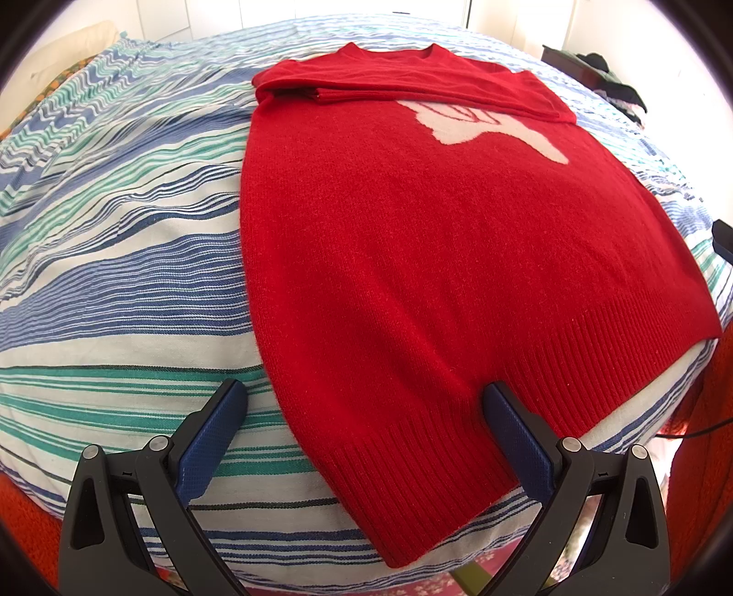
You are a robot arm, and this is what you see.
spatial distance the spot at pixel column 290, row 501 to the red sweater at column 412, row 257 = 10.1 centimeters
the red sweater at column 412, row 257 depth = 10.8 centimeters
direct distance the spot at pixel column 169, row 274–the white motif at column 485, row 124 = 24.1 centimeters
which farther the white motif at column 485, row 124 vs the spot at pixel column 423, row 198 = The white motif at column 485, row 124
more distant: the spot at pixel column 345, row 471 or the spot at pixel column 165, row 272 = The spot at pixel column 165, row 272
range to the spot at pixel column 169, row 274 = 11.1 centimeters
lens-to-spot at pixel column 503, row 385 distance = 8.6 centimeters
